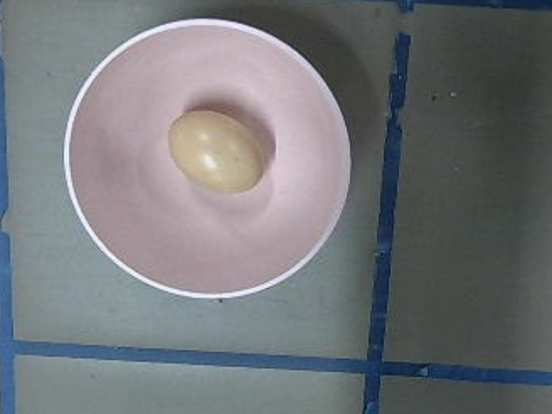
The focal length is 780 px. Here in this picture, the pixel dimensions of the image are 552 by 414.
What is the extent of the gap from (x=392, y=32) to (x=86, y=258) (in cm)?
23.5

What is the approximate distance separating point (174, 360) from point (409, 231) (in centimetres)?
17.4

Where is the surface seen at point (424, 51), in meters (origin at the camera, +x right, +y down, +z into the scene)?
(0.087, -0.091, 0.450)

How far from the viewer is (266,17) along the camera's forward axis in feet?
1.480

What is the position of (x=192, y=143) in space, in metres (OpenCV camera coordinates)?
(-0.046, -0.035, 0.438)

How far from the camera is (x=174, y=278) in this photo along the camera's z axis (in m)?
0.437

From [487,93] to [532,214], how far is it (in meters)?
0.081

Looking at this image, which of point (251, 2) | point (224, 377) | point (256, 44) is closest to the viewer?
point (256, 44)

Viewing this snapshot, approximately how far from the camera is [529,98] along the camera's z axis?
1.488 feet

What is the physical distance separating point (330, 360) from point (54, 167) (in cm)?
21.2

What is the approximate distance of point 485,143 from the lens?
463mm

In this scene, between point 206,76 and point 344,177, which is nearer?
point 344,177

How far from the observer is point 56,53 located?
46.4cm

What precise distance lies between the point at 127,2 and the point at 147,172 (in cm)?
9.9

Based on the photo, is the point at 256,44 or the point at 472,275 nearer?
the point at 256,44

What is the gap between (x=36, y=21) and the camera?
1.506ft

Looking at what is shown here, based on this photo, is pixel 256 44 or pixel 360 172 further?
pixel 360 172

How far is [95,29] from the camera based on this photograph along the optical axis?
459mm

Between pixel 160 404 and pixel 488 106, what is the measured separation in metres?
0.284

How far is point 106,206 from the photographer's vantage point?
436 millimetres

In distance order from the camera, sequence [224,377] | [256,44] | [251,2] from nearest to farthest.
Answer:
[256,44] → [251,2] → [224,377]

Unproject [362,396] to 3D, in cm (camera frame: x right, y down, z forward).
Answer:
(5.7, 12.4, 51.2)

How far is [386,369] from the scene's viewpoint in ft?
1.658
